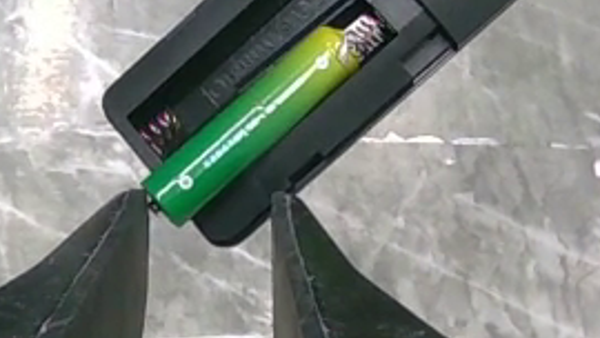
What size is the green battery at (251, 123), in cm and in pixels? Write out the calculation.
True size ≈ 5.0 cm
Edges: (157, 208), (373, 16)
Size in the image = √((373 − 157)² + (208 − 16)²) = 289 px
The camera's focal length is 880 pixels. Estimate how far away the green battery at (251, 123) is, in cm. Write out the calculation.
Depth = focal length × true size ÷ size in the image = 880 × 5.0 ÷ 289 = 15.2 cm
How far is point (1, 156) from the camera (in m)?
0.347
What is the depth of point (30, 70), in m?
0.352
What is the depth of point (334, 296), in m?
0.097
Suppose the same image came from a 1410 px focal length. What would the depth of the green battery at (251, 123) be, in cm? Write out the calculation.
Depth = focal length × true size ÷ size in the image = 1410 × 5.0 ÷ 289 = 24.4 cm
